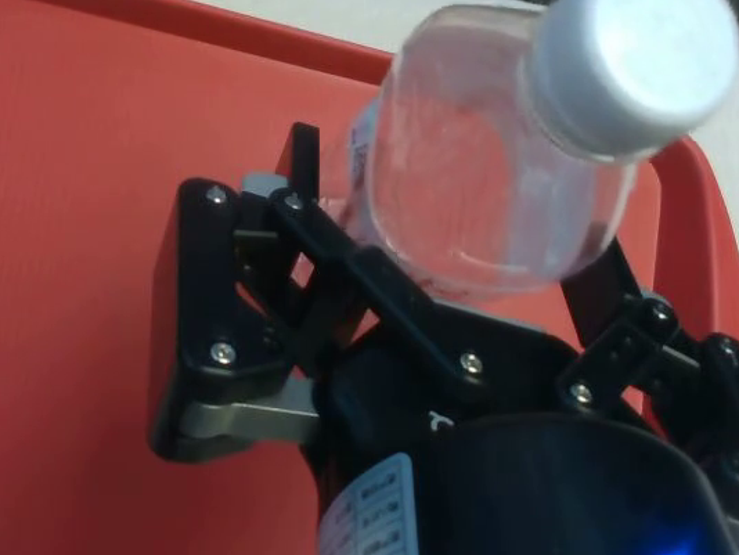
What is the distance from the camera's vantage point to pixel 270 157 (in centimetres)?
36.1

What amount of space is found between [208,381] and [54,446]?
20.0 centimetres

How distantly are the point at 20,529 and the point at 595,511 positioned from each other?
261 mm

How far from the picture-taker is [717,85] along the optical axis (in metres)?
0.150

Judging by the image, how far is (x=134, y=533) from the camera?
32.2 cm

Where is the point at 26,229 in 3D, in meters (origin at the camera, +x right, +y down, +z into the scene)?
(-0.134, -0.019, 0.329)

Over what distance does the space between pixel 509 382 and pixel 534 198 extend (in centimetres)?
4.5

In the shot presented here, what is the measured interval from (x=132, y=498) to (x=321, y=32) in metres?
0.214

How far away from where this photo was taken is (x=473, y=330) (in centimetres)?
16.1

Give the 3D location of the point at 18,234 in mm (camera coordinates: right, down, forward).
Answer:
(-137, -17, 328)

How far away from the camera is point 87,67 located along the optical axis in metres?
0.346

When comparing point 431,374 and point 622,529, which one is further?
point 431,374

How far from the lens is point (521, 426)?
0.128m

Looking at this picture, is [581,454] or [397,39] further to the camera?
[397,39]

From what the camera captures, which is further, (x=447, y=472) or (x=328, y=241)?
(x=328, y=241)

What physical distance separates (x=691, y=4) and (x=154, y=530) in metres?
0.267

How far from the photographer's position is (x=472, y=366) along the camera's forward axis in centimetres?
15.1

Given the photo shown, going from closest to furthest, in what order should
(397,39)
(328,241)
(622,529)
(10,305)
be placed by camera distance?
(622,529) → (328,241) → (10,305) → (397,39)

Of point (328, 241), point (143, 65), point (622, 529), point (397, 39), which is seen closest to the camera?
point (622, 529)

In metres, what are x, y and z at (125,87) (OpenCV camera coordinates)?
(-0.101, -0.078, 0.349)

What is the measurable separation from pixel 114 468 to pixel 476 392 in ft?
0.724

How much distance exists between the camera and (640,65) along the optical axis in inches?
5.82

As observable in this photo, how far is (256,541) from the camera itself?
334 millimetres
